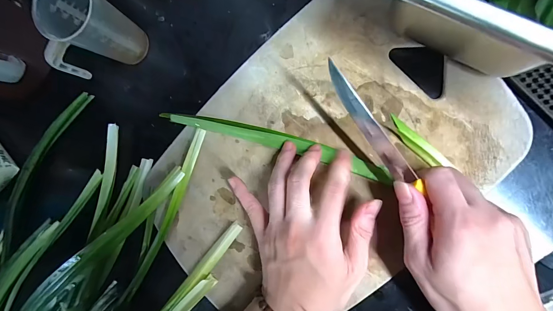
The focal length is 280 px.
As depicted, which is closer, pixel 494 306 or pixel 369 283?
pixel 494 306

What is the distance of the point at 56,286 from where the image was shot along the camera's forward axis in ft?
0.95

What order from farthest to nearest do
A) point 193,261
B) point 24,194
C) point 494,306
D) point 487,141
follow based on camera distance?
point 24,194, point 193,261, point 487,141, point 494,306

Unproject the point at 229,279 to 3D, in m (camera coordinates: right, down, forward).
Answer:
(-0.047, 0.126, 0.284)

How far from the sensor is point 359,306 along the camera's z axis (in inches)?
10.46

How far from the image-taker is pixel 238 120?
11.21 inches

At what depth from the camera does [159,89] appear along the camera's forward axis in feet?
0.99

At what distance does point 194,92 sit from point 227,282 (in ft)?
0.66

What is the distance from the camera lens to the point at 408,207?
8.25 inches

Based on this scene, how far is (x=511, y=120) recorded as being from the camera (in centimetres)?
23.8

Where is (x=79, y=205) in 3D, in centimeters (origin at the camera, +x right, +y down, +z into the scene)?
(-21.7, 5.5, 30.8)

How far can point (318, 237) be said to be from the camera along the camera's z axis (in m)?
0.22

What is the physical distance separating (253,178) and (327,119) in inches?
3.67

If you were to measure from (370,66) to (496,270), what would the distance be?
0.18 metres

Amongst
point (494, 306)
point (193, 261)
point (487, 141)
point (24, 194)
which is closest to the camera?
point (494, 306)

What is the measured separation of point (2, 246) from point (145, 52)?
0.28 m

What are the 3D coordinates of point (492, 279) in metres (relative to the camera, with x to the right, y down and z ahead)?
(0.137, 0.079, 0.178)

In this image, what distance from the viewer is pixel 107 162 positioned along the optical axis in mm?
304

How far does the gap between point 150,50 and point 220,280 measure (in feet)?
0.84

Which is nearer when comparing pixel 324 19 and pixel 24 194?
pixel 324 19

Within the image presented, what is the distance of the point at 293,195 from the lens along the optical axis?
224mm

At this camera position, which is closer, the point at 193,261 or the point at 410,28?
the point at 410,28

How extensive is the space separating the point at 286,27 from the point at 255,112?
88 mm
